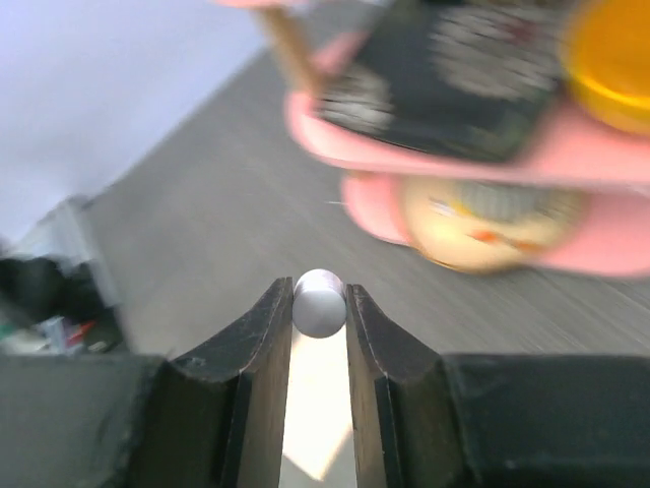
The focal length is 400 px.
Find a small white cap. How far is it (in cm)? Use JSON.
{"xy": [319, 292], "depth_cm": 13.7}
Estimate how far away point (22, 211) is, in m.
0.795
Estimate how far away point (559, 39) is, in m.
0.299
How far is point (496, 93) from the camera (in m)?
0.308
